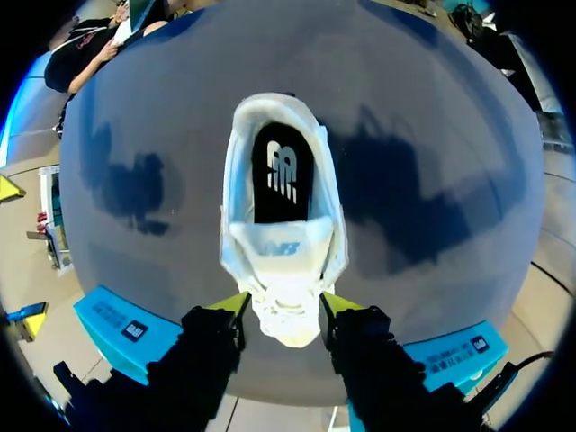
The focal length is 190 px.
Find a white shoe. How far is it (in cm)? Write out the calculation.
Pixel: (285, 261)
Opposite edges: (220, 220), (344, 220)
Size in pixels = 344 - 220 = 124 px
Actual size: about 9.1 cm
Distance = focal length * actual size / size in pixels = 190 * 9.1 / 124 = 13.9 cm
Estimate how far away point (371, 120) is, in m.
0.192
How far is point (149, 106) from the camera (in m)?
0.212
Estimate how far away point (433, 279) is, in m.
0.229
